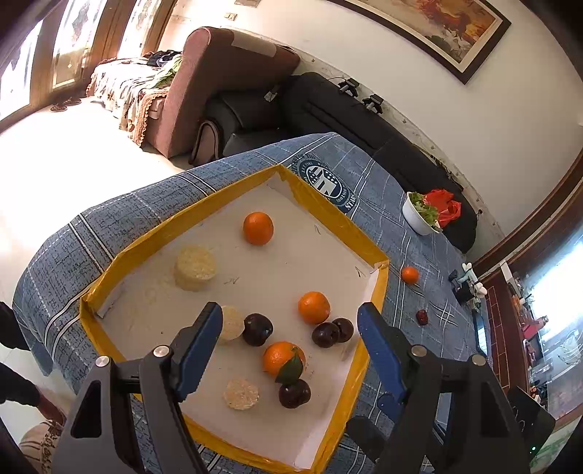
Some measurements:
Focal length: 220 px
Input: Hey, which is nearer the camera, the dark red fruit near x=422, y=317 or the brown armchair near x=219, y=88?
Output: the dark red fruit
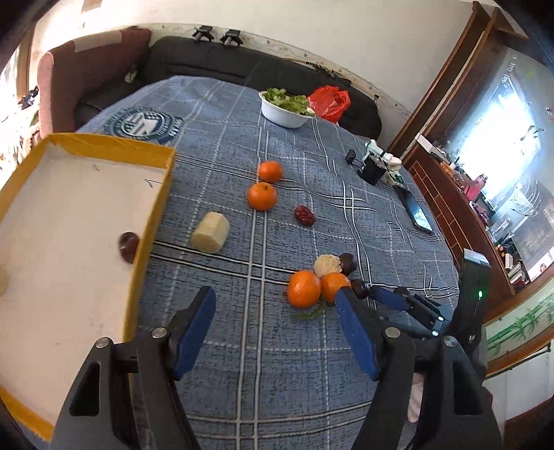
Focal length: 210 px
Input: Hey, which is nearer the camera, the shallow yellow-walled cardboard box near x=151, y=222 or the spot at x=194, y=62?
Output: the shallow yellow-walled cardboard box near x=151, y=222
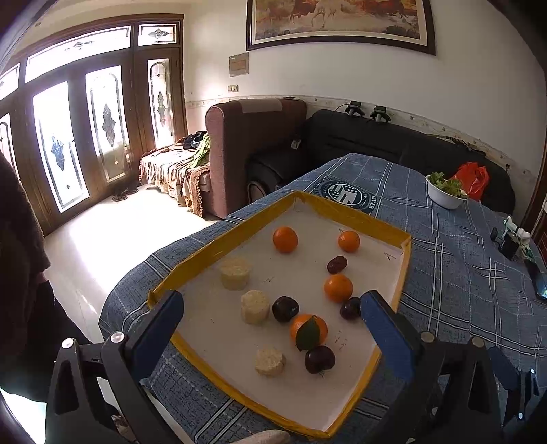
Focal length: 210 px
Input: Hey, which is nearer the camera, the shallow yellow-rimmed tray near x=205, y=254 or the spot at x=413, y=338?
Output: the spot at x=413, y=338
